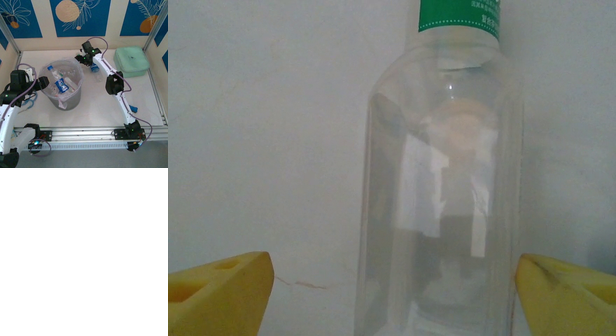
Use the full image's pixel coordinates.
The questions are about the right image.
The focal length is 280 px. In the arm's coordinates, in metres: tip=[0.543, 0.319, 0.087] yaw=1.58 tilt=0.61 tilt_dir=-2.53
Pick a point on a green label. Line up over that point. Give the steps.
Green label: at (459, 12)
Going straight down, the gripper lands at: (431, 235)
Error right in the image ~ 0.020 m
Error up in the image ~ 0.094 m
Image right, in the arm's axes = (cos(yaw), sin(yaw)) = (cos(1.58), sin(1.58)) = (-0.009, 1.000)
Image up, in the arm's axes = (-sin(yaw), cos(yaw)) = (-1.000, -0.009)
Move = error right * image right + error up * image up = 0.020 * (-0.009, 1.000) + 0.094 * (-1.000, -0.009) = (-0.094, 0.019) m
Target = tip + move = (0.543, 0.319) + (-0.094, 0.019) = (0.449, 0.338) m
Distance to move = sqrt((-0.094)**2 + 0.019**2) = 0.096 m
Lined up already (within 0.02 m)? 0.096 >= 0.02, so no
